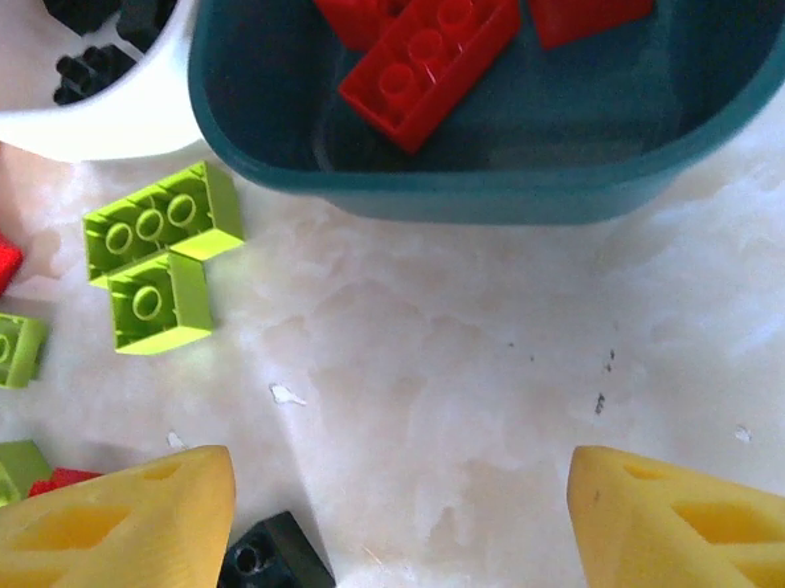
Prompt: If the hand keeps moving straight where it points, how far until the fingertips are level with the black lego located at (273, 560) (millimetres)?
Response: approx. 41mm

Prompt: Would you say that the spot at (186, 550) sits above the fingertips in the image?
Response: no

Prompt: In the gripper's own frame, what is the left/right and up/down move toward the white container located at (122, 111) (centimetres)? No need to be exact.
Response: left by 9cm, up by 5cm

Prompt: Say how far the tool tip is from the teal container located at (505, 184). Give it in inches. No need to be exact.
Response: approx. 3in

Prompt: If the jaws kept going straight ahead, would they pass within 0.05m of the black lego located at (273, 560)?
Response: no

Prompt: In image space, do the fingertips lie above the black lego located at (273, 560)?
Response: yes

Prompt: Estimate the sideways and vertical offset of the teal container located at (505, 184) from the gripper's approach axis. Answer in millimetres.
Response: right by 24mm, up by 39mm

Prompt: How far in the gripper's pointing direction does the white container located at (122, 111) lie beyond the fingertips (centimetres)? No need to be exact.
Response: approx. 11cm

